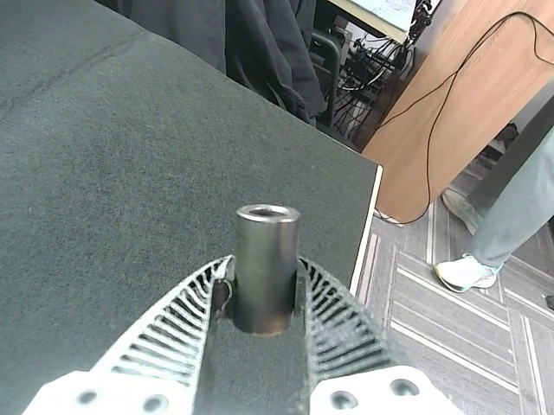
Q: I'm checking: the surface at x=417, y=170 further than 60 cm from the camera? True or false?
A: True
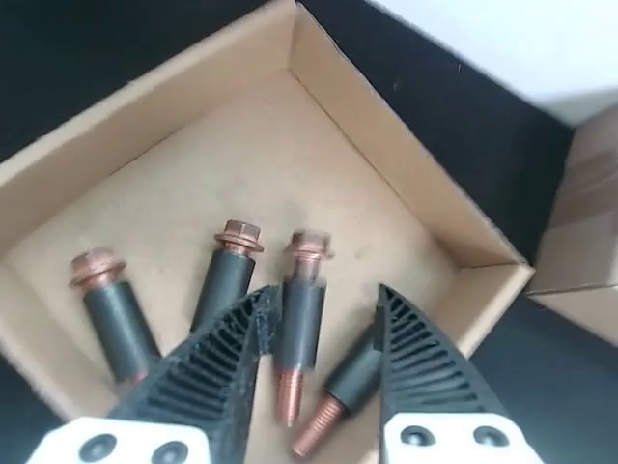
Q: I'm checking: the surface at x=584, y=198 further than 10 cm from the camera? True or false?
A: True
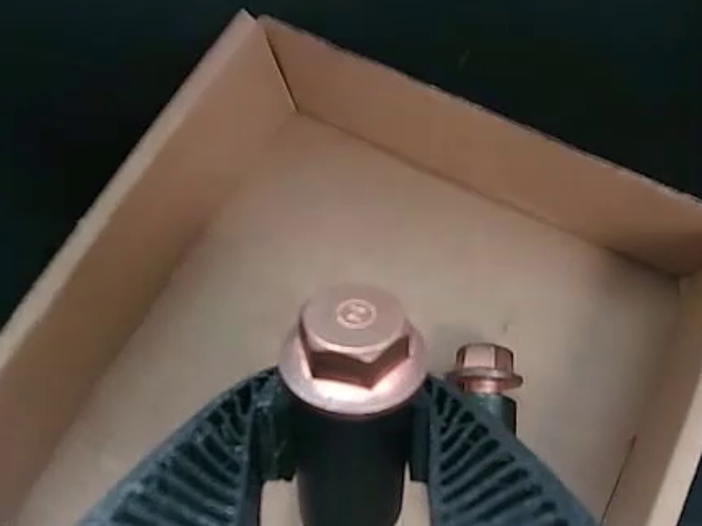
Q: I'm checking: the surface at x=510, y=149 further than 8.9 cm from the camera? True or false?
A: True
